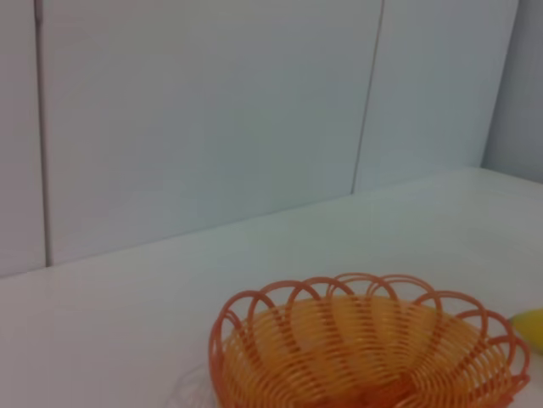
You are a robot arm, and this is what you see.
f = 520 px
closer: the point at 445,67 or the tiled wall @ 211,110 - the tiled wall @ 211,110
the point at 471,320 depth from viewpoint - 39.5 cm
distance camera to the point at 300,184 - 59.2 cm
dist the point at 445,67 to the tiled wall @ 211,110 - 41.6 cm
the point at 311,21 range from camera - 52.0 cm
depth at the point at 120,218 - 43.8 cm
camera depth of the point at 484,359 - 30.8 cm
